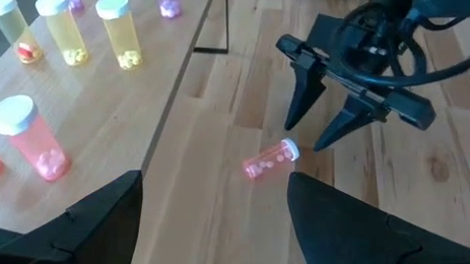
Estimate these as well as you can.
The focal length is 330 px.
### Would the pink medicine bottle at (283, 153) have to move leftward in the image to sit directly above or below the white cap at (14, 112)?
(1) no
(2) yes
(2) yes

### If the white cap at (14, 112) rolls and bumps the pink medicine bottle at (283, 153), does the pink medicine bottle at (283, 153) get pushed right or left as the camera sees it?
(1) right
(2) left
(1) right

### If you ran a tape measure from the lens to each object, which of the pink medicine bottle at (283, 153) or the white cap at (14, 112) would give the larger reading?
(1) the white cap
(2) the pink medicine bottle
(2) the pink medicine bottle

